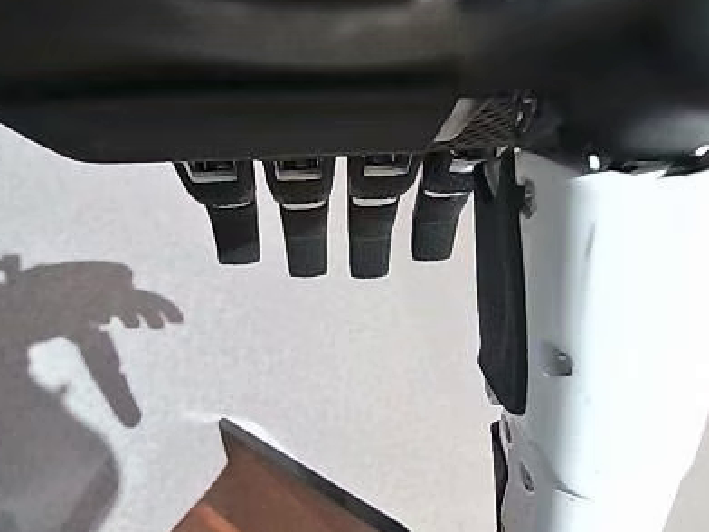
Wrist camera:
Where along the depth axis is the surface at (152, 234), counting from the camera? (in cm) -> Close to 58.8 cm.
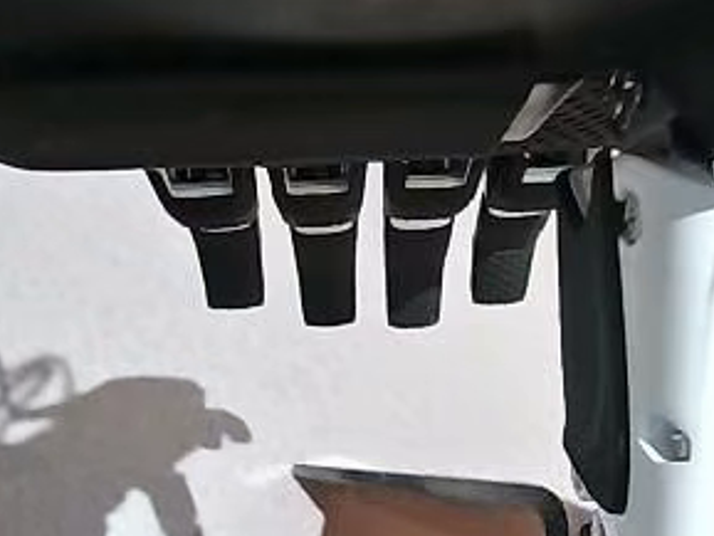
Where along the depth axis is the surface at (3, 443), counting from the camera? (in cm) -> Close to 52.8 cm.
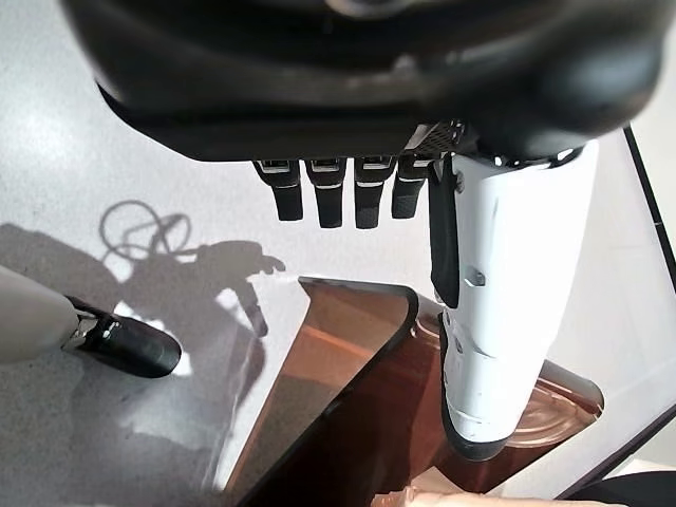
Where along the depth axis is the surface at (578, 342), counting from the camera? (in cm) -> Close to 94.6 cm.
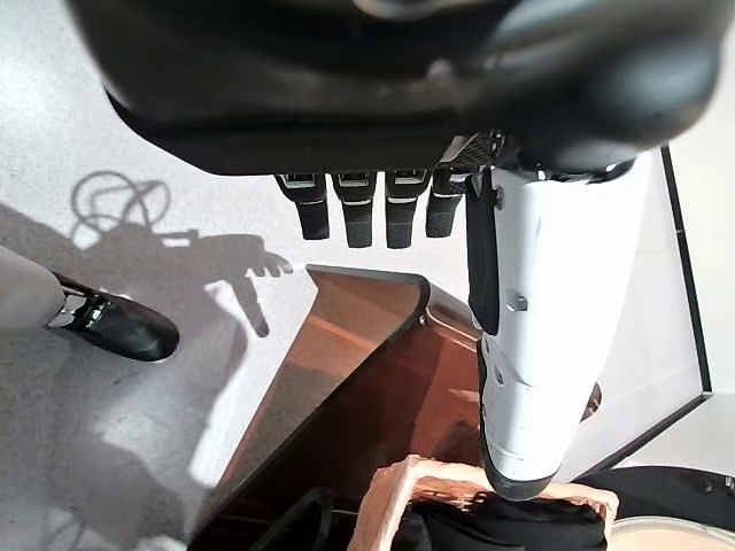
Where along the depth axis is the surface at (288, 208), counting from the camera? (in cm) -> Close to 60.9 cm.
